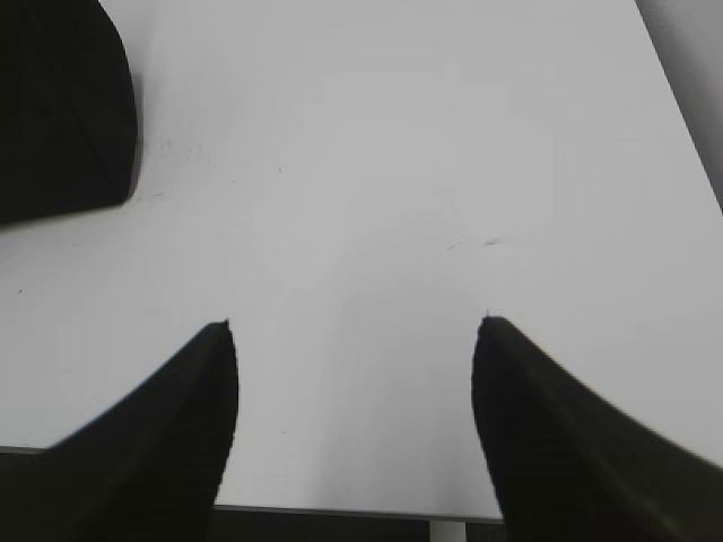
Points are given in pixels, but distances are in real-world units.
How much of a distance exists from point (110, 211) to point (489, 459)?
36.1 cm

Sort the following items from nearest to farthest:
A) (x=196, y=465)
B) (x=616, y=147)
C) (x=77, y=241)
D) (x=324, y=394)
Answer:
(x=196, y=465) < (x=324, y=394) < (x=77, y=241) < (x=616, y=147)

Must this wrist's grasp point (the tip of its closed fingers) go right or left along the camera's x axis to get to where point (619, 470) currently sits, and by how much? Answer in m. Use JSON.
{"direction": "right", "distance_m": 0.032}

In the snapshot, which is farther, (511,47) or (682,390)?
(511,47)

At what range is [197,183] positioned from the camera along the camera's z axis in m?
0.414

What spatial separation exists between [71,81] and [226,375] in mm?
307

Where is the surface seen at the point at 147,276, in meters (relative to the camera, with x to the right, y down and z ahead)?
(-0.145, 0.017, 0.372)

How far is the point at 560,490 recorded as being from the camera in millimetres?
78

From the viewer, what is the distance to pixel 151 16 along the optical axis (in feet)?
1.703

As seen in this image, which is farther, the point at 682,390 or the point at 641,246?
the point at 641,246

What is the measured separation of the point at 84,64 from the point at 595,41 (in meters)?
0.425

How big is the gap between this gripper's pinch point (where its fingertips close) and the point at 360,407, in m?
0.215

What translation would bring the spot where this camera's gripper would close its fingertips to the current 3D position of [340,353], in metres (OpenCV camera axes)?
(-0.013, 0.039, 0.222)

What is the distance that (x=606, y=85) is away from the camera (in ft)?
1.567

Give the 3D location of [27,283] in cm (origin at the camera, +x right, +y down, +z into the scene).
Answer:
(-22.1, 2.2, 36.7)

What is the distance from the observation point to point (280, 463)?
0.308 meters

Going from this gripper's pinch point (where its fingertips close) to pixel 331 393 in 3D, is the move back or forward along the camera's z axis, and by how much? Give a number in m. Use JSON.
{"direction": "forward", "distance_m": 0.208}

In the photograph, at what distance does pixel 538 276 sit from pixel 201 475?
0.316 m

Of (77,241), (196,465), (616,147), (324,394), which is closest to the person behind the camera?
(196,465)

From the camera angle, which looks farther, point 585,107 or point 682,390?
point 585,107

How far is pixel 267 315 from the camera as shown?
35.7 cm

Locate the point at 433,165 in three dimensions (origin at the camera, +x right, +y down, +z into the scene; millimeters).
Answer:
(53, -66, 427)

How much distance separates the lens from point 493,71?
0.486 m

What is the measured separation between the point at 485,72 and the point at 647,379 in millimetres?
283

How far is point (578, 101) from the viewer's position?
1.531ft

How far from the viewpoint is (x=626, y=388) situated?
334mm

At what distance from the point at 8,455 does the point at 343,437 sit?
0.187m
